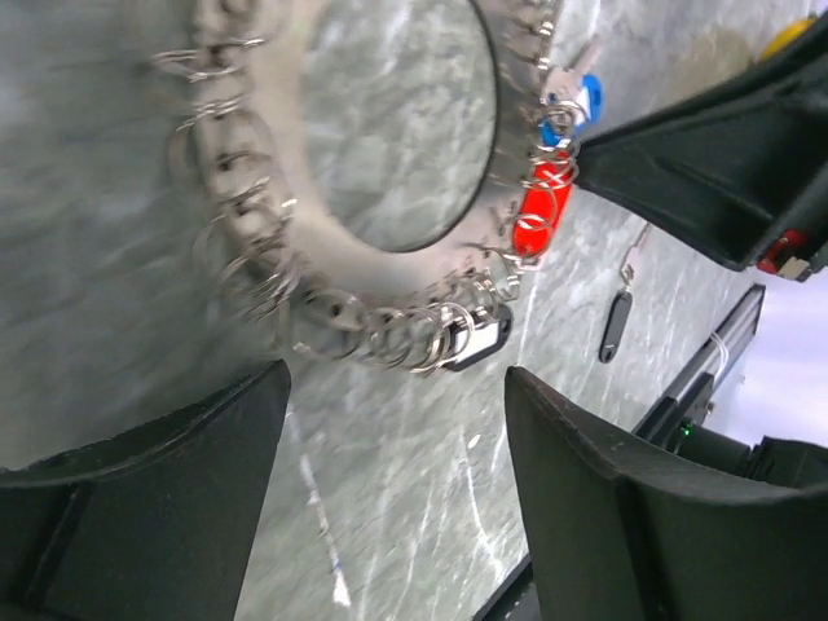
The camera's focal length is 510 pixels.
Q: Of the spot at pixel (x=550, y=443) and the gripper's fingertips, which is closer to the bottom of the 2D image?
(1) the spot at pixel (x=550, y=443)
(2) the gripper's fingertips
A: 1
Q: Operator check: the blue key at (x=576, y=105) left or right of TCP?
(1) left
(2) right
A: 2
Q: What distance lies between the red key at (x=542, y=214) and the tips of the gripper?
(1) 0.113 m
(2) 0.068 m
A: 1
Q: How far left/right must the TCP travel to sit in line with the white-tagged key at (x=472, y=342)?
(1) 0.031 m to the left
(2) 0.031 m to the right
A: 2
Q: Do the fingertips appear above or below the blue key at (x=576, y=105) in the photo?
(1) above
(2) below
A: 2
